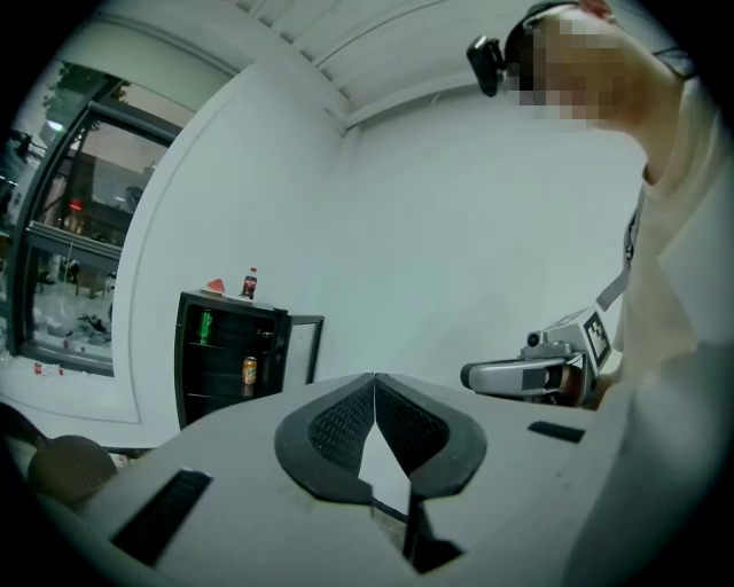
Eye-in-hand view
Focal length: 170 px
How far does pixel (x=477, y=266) lie from the point of view of this shot? Tell me briefly.
Depth: 65.7 cm.

How far off is the fridge located at (x=224, y=355) from whoever took this picture? Answer in a sentence.
That's 64.1 cm.

What is the depth value of pixel (x=221, y=233)? Tell me briefly.
Close to 69.3 cm.

depth of pixel (x=276, y=353)
Tell me briefly.
Looks like 57.7 cm.

What's the camera depth reading for pixel (x=276, y=349)? Answer in a sentence.
It's 58.0 cm away.

